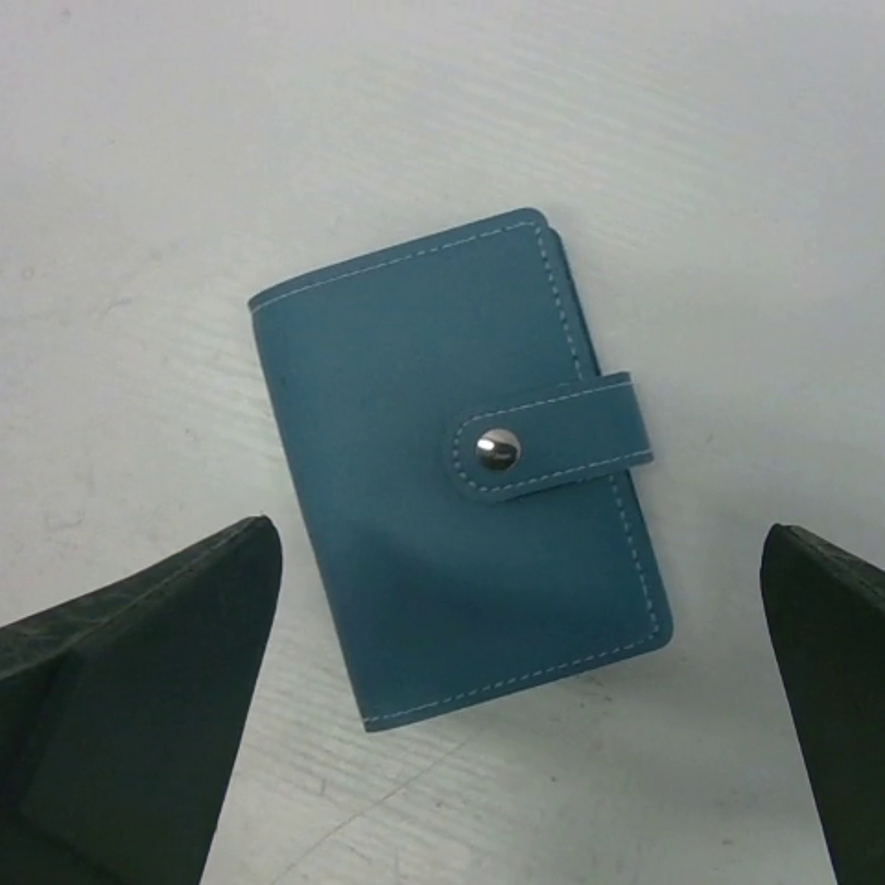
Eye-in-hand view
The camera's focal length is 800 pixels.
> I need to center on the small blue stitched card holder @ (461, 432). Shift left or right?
left
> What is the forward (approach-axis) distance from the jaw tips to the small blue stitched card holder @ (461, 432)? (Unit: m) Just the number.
0.031
